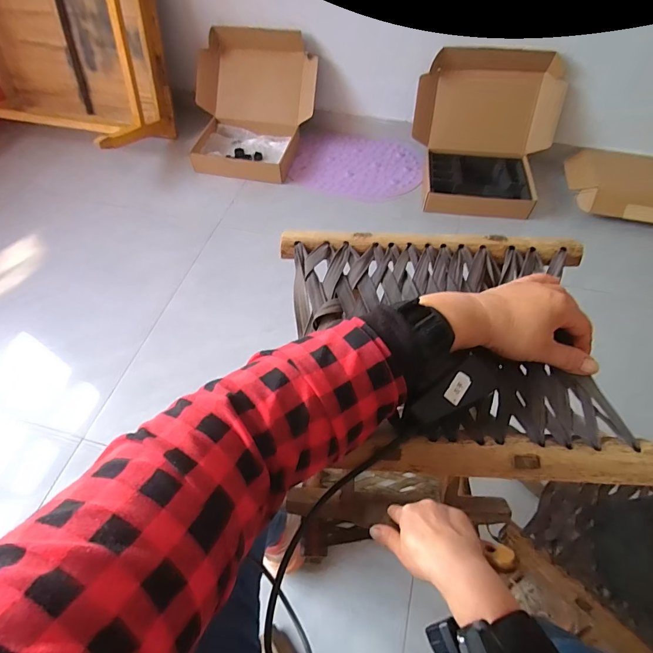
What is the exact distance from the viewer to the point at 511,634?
12.37 inches

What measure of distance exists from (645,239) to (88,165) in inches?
83.38

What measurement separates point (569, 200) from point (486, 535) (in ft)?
4.71

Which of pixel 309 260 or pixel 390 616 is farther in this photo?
pixel 390 616

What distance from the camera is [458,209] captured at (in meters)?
1.37

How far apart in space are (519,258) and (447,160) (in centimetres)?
126.8

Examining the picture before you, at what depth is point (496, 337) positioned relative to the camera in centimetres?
31.1

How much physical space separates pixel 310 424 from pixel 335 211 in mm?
1261

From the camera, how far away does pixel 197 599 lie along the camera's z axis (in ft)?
0.57

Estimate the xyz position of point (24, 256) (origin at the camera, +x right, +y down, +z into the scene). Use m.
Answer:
(-0.970, -0.223, 1.236)

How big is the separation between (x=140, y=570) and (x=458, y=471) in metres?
0.22

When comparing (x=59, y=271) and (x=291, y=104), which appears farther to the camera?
(x=291, y=104)

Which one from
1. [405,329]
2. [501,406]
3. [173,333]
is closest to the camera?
[405,329]

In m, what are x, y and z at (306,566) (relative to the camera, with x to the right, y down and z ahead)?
(-0.038, 0.459, 0.736)

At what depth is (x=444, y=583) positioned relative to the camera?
369 mm

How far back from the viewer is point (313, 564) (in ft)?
2.41

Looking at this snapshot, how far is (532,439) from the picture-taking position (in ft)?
0.97

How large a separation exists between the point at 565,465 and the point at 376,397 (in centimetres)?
15.5

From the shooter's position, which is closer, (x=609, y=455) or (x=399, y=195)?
(x=609, y=455)

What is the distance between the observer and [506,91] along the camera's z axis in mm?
1396

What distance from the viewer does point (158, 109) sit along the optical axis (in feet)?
5.07

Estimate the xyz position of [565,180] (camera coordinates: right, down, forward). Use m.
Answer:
(0.947, -0.579, 1.528)

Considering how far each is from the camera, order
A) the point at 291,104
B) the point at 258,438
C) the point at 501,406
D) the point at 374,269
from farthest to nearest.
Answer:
the point at 291,104 > the point at 374,269 > the point at 501,406 > the point at 258,438
